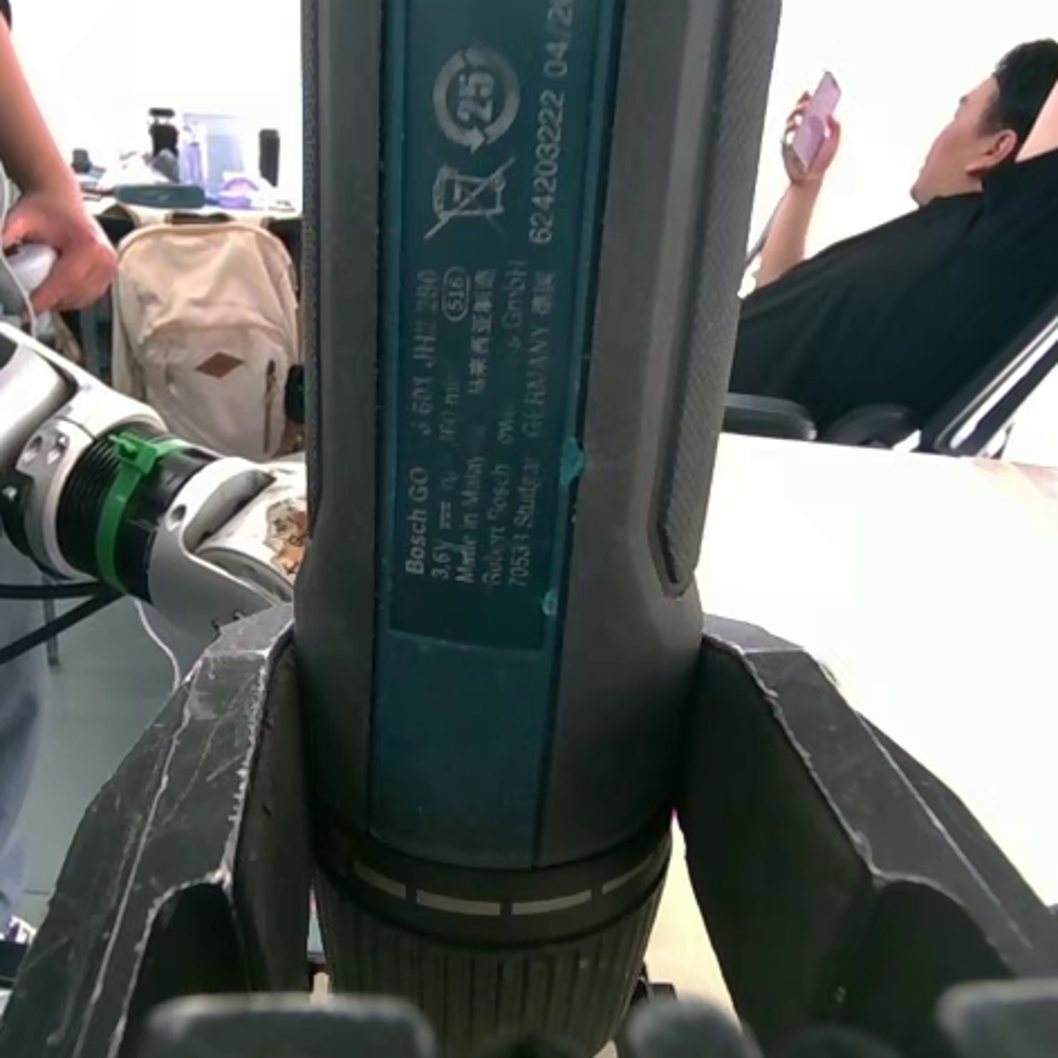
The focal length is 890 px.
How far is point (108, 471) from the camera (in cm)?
26.3
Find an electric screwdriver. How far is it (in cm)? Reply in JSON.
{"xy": [530, 169], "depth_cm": 5.9}
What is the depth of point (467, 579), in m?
0.069
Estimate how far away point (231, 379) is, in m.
1.246
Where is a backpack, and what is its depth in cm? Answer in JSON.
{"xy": [207, 303], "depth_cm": 119.9}
